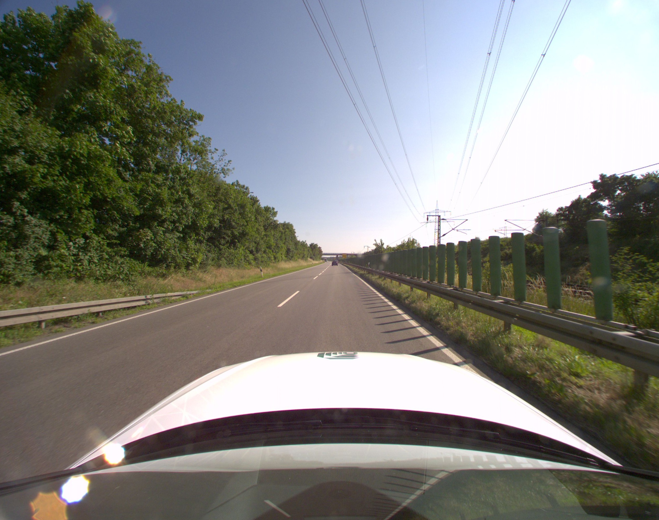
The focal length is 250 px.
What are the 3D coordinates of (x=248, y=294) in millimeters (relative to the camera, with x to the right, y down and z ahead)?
(-3982, 1638, 11420)

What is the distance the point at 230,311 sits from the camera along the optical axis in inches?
296

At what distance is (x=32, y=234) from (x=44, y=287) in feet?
5.65

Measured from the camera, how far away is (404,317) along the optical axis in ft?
20.8

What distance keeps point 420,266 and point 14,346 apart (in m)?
10.7

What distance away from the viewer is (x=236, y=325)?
5.85 m

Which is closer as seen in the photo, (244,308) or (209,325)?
(209,325)

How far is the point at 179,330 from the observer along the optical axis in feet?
18.0

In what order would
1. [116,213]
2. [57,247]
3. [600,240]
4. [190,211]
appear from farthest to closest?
[190,211] → [116,213] → [57,247] → [600,240]

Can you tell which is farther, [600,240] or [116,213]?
[116,213]

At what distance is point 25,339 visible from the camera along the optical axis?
16.6ft

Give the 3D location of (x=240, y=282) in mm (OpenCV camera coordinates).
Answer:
(-6418, 1638, 16836)

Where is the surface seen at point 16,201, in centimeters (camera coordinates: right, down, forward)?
(-1009, -178, 784)

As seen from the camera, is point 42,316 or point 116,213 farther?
point 116,213

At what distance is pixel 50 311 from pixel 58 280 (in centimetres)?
468

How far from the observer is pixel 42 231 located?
821 centimetres

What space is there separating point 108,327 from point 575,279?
137 ft

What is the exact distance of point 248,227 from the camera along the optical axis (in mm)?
24423

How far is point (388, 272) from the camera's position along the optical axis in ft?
50.3

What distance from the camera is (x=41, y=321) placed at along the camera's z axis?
5.72 m

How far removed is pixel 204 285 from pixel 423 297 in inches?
501

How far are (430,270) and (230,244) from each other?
2185 cm

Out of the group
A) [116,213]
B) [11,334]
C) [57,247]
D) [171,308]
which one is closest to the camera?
[11,334]
